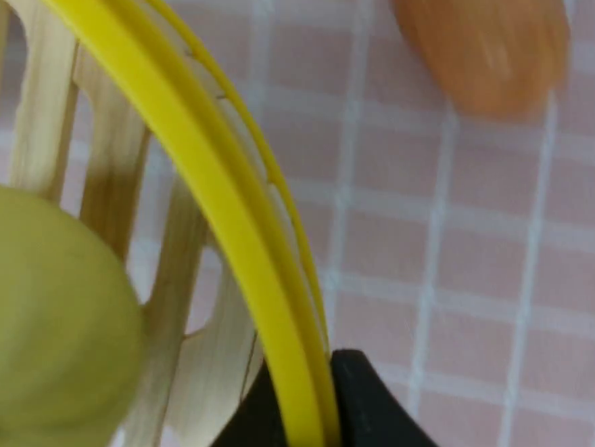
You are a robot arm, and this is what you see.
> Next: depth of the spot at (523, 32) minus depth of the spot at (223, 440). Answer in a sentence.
The gap is 6.0 inches.
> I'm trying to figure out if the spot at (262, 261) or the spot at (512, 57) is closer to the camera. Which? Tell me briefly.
Closer: the spot at (262, 261)
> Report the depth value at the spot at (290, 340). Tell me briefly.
Roughly 3.3 inches from the viewpoint.
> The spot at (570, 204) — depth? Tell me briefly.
Close to 10.5 inches.
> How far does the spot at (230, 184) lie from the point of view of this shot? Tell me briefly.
Looks like 3.1 inches.
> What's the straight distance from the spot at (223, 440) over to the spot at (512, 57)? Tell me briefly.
Best guess: 7.9 inches.
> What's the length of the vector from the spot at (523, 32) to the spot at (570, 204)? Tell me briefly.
Best guess: 3.1 inches.
